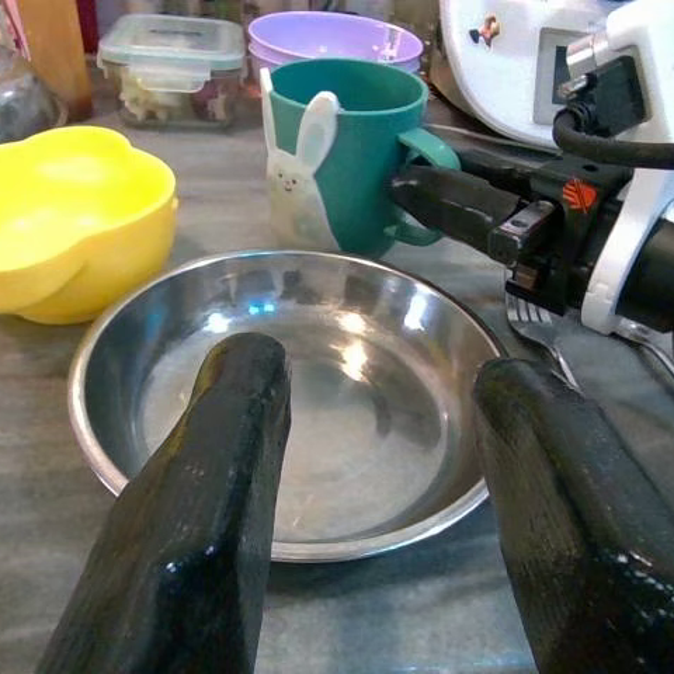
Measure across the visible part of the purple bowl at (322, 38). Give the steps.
Physical span ≈ 14.6 cm
Opposite edges: (250, 35), (422, 44)
Span in the image = √((422 - 250)² + (44 - 35)²) = 172 px
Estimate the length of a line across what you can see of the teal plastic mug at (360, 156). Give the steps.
Physical span ≈ 9.1 cm
Opposite edges: (267, 162), (452, 151)
Span in the image = √((452 - 267)² + (162 - 151)²) = 185 px
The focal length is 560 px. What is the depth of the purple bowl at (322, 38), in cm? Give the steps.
Distance from the camera = focal length · physical span / span in the image = 560 · 14.6 / 172 = 47.5 cm
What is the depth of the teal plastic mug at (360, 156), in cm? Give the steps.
Distance from the camera = focal length · physical span / span in the image = 560 · 9.1 / 185 = 27.5 cm
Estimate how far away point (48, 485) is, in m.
0.198
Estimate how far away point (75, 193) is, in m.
0.296
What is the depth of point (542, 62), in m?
0.487
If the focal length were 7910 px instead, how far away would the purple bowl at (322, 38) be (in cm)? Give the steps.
Distance from the camera = focal length · physical span / span in the image = 7910 · 14.6 / 172 = 671.4 cm
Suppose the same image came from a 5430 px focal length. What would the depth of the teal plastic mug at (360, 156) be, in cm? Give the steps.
Distance from the camera = focal length · physical span / span in the image = 5430 · 9.1 / 185 = 267.1 cm
